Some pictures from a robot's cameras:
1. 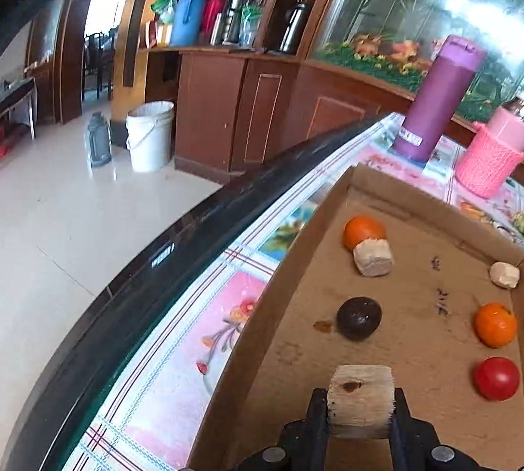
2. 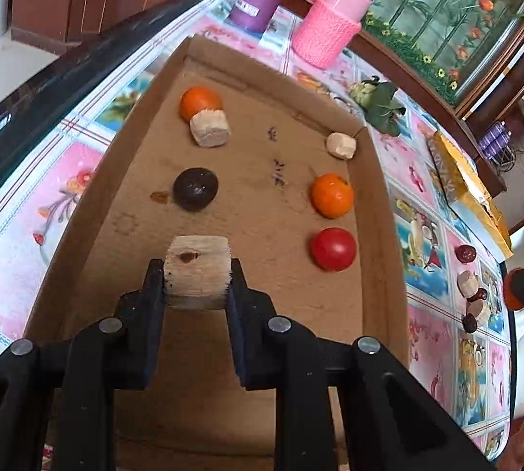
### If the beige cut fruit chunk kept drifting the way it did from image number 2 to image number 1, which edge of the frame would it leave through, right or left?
Right

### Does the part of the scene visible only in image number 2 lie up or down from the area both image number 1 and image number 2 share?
Down

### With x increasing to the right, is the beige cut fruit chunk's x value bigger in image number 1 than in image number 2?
Yes

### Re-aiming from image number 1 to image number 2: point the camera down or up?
Down

